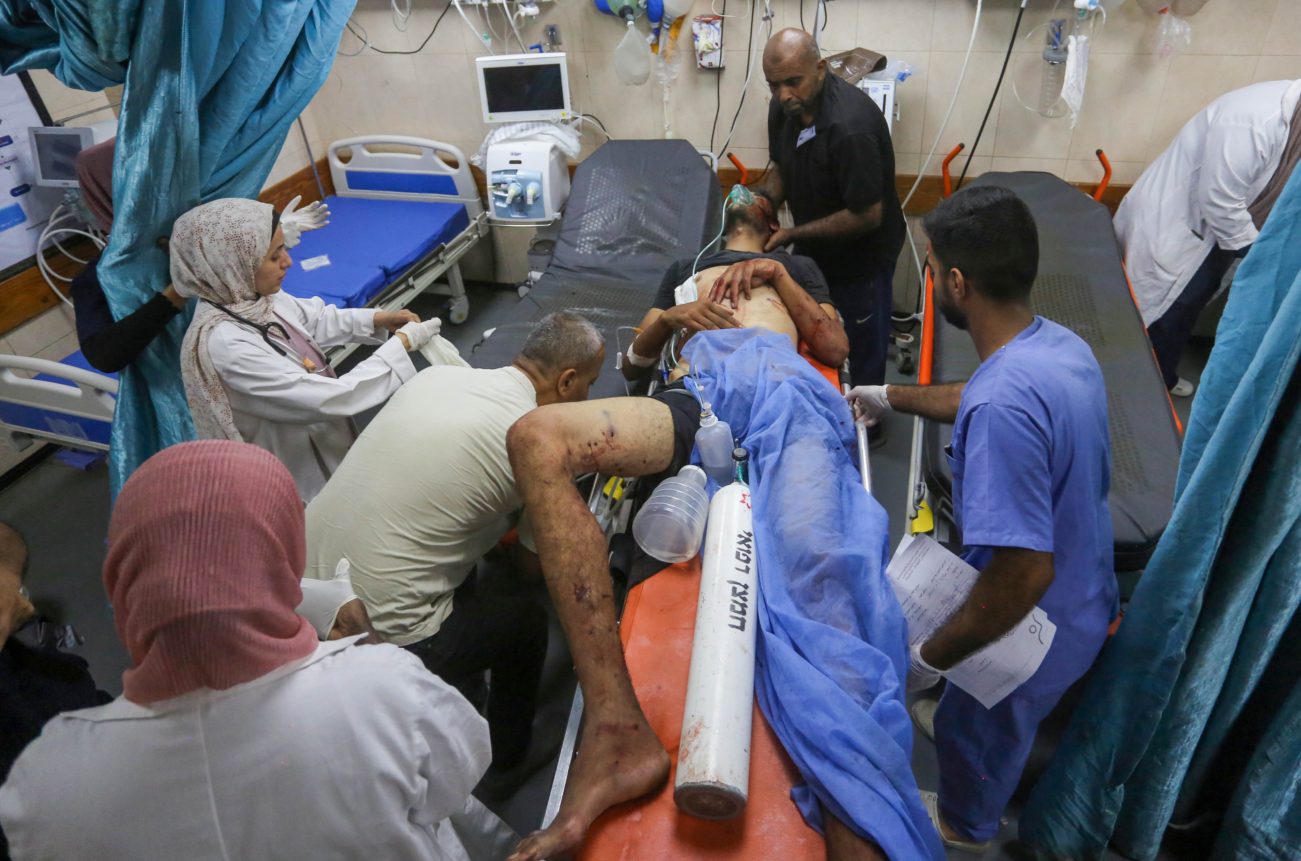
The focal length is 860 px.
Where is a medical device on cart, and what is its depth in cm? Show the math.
Position in the image: (524, 160)
Opposite edges: (522, 54), (528, 223)
Size in the image = √((528 - 522)² + (223 - 54)²) = 169 px
Actual size ≈ 65.1 cm
Depth = focal length · actual size / size in the image = 860 · 65.1 / 169 = 331.3 cm
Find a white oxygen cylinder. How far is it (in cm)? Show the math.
Position in the image: (722, 662)
Opposite edges: (709, 818), (738, 449)
Size in the image = √((738 - 709)² + (818 - 449)²) = 370 px
Actual size ≈ 58.2 cm
Depth = focal length · actual size / size in the image = 860 · 58.2 / 370 = 135.3 cm
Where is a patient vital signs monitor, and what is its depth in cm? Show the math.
Position in the image: (523, 87)
Opposite edges: (479, 83), (568, 91)
Size in the image = √((568 - 479)² + (91 - 83)²) = 89 px
Actual size ≈ 34.2 cm
Depth = focal length · actual size / size in the image = 860 · 34.2 / 89 = 330.5 cm
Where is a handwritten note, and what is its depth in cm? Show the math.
Position in the image: (942, 598)
Opposite edges: (895, 550), (1024, 682)
Size in the image = √((1024 - 895)² + (682 - 550)²) = 185 px
Actual size ≈ 32.8 cm
Depth = focal length · actual size / size in the image = 860 · 32.8 / 185 = 152.5 cm
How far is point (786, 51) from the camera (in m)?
2.366
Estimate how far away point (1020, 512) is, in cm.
135.4
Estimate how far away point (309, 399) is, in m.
1.981
